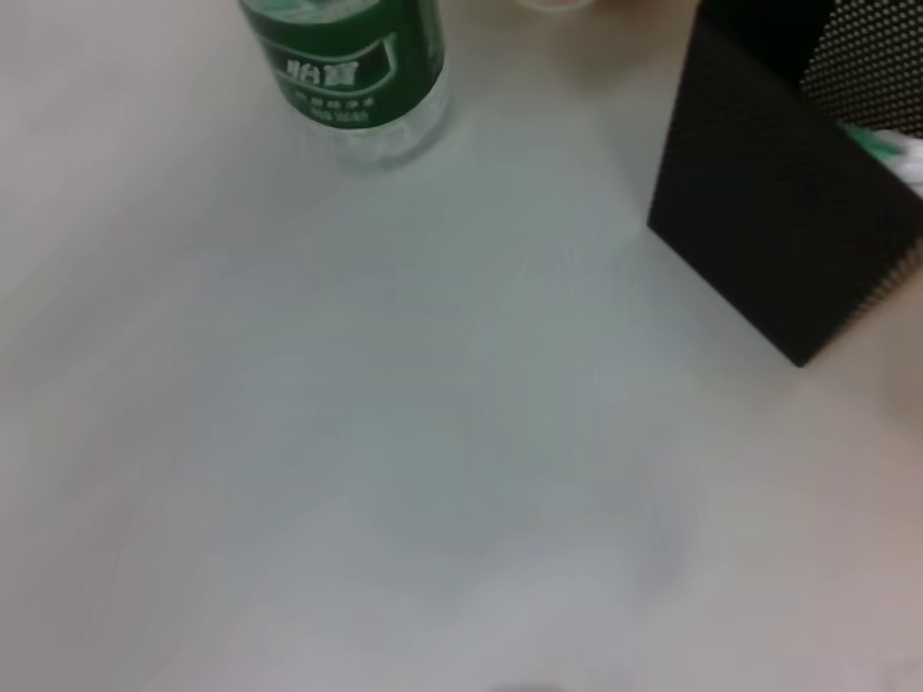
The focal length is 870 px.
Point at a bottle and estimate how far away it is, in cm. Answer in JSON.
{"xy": [346, 64], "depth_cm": 26.3}
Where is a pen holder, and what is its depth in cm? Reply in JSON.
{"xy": [795, 188], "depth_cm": 21.7}
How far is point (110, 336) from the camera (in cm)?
31.1
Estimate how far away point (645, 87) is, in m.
0.32
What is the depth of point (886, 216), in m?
0.20
